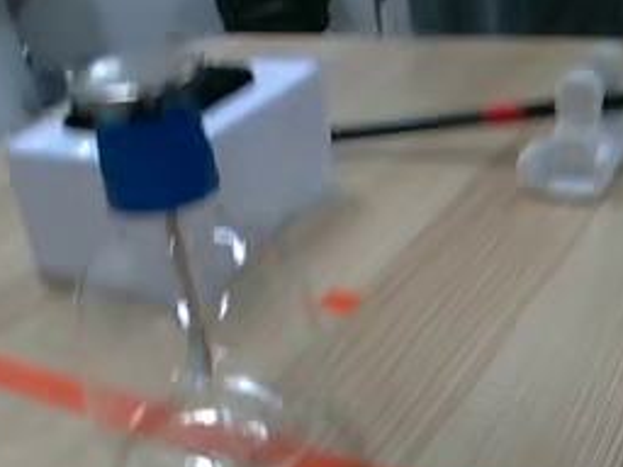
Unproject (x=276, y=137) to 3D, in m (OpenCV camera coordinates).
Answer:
(-0.021, -0.053, 0.545)

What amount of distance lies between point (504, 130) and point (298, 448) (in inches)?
14.07

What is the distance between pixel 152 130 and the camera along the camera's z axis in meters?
0.313

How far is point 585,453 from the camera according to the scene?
0.358m

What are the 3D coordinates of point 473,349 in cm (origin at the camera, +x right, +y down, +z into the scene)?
(7.0, 5.2, 42.9)

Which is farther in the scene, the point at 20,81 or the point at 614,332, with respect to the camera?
the point at 20,81

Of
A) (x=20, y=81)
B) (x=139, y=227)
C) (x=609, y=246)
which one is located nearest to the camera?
(x=139, y=227)

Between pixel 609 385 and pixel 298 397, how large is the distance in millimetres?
131

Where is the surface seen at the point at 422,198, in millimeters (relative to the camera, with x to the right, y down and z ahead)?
(64, -20, 578)

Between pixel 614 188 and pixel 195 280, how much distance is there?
1.031 ft

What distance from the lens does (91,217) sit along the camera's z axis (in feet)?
1.637

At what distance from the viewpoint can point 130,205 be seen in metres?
0.322

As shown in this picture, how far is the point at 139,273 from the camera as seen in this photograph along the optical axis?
1.083 feet

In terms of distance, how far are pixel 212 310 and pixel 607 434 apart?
0.518 ft

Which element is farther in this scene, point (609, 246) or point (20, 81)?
point (20, 81)

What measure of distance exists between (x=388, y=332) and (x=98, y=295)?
15.9 centimetres

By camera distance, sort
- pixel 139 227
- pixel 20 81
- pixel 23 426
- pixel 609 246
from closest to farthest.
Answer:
pixel 139 227, pixel 23 426, pixel 609 246, pixel 20 81

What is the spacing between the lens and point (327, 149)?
23.43 inches

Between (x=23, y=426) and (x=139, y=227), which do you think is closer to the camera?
(x=139, y=227)

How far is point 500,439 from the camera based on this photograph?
1.215 feet

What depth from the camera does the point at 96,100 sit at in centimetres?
30.3

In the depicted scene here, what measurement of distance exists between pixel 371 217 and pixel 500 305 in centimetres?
12.4

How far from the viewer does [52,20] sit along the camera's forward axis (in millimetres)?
2736
